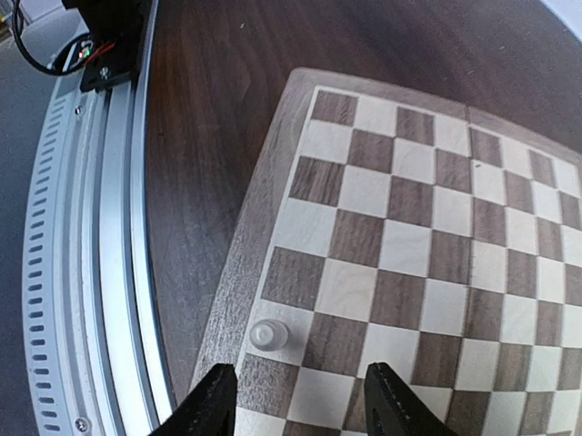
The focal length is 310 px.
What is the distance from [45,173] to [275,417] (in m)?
0.276

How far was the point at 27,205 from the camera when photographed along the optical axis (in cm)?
20.7

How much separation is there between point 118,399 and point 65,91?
31.2cm

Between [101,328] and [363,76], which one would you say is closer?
[101,328]

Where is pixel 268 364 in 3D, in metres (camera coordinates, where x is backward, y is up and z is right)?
(-0.148, -0.078, -0.014)

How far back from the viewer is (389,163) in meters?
0.191

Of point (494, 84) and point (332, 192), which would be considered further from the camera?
point (494, 84)

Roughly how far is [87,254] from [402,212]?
0.222 m

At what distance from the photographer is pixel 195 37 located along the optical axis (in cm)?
28.2

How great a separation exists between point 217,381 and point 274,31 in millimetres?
315

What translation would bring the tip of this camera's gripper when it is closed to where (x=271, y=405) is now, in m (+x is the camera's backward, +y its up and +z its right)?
(-0.047, -0.044, -0.014)

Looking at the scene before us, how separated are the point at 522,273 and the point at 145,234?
0.258 metres

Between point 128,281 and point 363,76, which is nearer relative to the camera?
point 128,281

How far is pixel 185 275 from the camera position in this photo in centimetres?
19.0

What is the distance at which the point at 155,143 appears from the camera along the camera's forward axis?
0.752 ft

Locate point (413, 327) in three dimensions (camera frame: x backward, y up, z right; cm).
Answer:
(-15.3, -6.1, 6.4)

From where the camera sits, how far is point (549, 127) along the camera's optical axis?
24.1 centimetres

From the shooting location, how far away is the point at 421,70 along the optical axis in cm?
26.1

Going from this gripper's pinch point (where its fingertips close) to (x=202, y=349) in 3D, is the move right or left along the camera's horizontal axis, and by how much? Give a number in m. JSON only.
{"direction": "left", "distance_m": 0.052}

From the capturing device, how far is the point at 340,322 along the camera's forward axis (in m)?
0.156

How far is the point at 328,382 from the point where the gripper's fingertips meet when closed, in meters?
0.063

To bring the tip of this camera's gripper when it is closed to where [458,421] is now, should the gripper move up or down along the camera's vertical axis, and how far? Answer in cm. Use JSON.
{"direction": "down", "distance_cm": 6.2}

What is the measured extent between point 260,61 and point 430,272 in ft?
0.758

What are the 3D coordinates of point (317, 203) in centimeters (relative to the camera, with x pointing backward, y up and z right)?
(-18.2, 0.7, 1.3)

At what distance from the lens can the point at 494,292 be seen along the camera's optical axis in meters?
0.158
